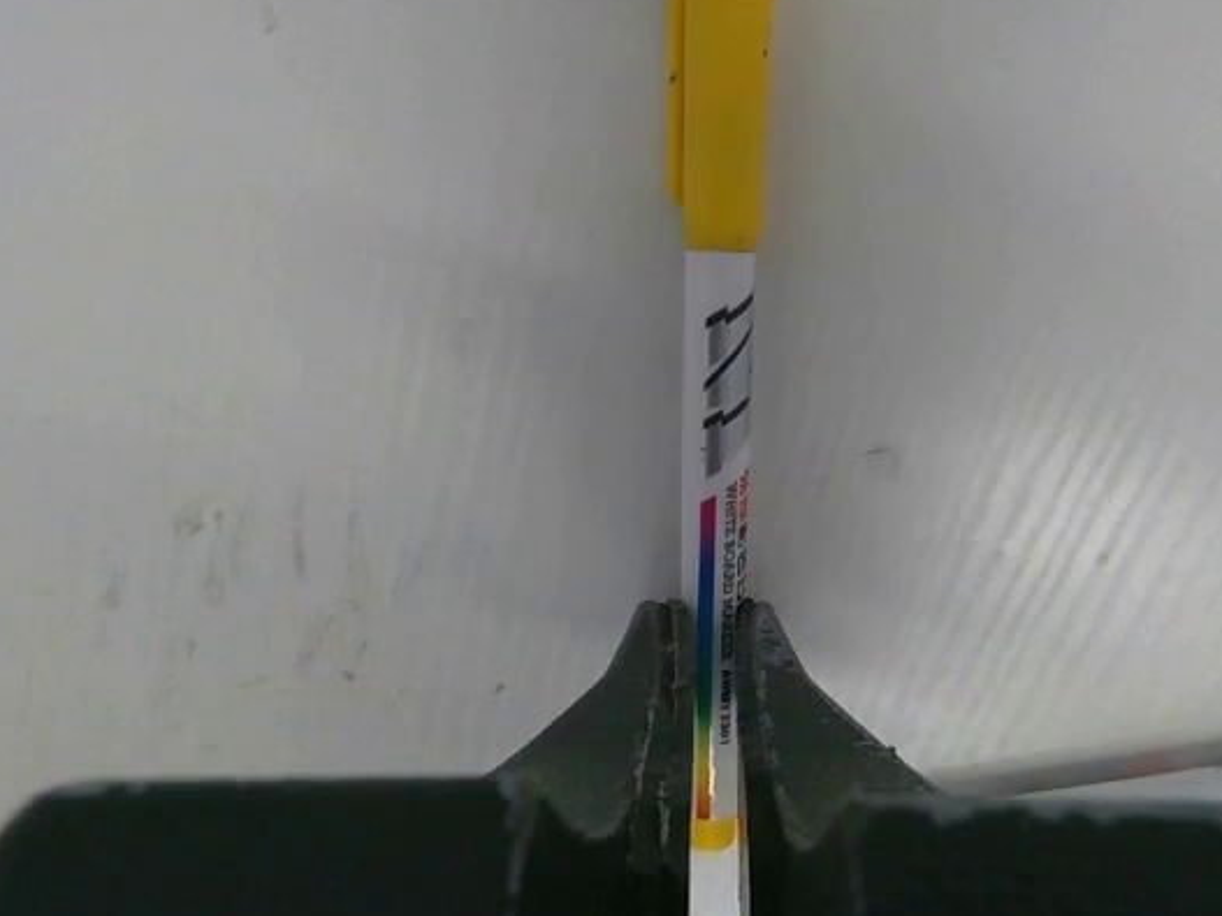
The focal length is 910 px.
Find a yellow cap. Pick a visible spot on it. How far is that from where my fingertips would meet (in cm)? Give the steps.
Where the fingertips would meet: at (720, 622), depth ≈ 14.9 cm
Yellow cap: at (724, 75), depth ≈ 11.2 cm
Forward = object depth - fingertip depth = 11.2 - 14.9 = -3.7 cm
Right of the fingertips ≈ 0.0 cm
Down from the fingertips ≈ -7.2 cm
Straight-line distance = sqrt(forward^2 + right^2 + down^2) = sqrt((-3.7)^2 + 0.0^2 + (-7.2)^2) = 8.1 cm
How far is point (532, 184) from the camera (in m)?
0.133
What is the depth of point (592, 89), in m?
0.128
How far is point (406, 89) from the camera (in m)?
0.130
